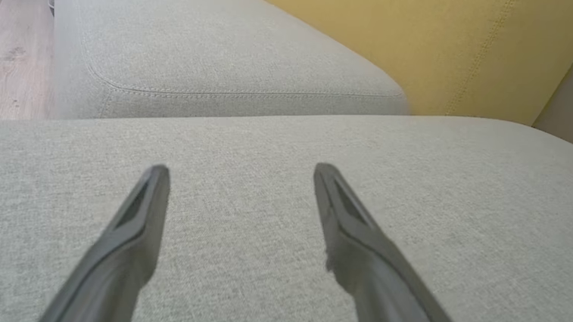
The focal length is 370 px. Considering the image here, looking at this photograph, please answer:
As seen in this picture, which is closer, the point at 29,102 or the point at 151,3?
the point at 151,3

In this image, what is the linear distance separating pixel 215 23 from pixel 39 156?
1.521 feet

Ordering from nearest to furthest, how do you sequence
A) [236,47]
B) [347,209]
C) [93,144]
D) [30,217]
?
[347,209] → [30,217] → [93,144] → [236,47]

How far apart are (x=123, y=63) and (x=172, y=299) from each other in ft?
1.253

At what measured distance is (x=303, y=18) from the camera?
1003 mm

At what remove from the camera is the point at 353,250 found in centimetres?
8.3

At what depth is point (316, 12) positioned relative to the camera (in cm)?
96.2

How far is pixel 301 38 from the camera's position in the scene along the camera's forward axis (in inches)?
26.78

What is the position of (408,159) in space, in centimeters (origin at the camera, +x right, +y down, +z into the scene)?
(10.1, -0.2, 32.7)

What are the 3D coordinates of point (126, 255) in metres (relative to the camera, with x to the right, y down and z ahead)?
(-0.033, 0.020, 0.074)

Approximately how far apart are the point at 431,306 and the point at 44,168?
20.9 centimetres

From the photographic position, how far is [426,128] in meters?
0.430

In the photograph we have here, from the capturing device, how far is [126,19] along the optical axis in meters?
0.558

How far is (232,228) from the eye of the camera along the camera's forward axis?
7.53 inches

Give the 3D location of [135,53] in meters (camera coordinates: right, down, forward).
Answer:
(-0.198, -0.143, 0.464)

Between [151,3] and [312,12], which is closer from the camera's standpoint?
[151,3]

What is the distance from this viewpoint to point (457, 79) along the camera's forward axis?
0.684 meters

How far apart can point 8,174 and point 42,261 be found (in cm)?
7.3

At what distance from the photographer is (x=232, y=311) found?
15.1cm

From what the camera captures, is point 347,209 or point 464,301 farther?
point 464,301

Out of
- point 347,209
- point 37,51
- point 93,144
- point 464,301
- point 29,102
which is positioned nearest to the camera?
point 347,209

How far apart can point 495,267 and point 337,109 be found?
15.45 inches

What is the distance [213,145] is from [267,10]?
655mm
